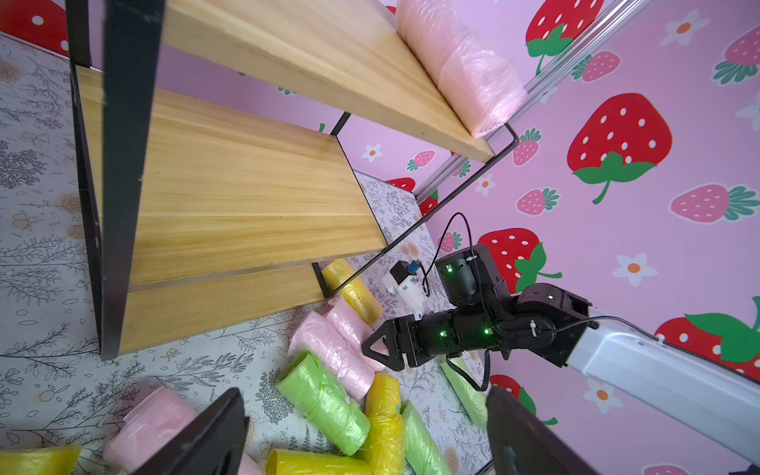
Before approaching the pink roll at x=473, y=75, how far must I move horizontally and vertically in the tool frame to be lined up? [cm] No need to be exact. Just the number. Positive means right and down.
9, -11
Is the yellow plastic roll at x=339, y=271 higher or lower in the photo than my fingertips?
higher
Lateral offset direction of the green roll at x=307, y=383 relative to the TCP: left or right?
left
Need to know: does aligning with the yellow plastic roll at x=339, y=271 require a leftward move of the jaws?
yes
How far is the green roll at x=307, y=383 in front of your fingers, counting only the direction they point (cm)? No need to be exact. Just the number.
17
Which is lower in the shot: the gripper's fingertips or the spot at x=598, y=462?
the spot at x=598, y=462
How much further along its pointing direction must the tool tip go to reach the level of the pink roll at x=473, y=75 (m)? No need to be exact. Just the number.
0.20
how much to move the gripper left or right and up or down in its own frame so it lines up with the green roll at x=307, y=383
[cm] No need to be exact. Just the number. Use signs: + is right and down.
-8, 21
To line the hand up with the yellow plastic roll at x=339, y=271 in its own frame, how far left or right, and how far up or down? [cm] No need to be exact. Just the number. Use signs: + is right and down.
-6, 17
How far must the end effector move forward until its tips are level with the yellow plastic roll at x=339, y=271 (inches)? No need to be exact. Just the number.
14
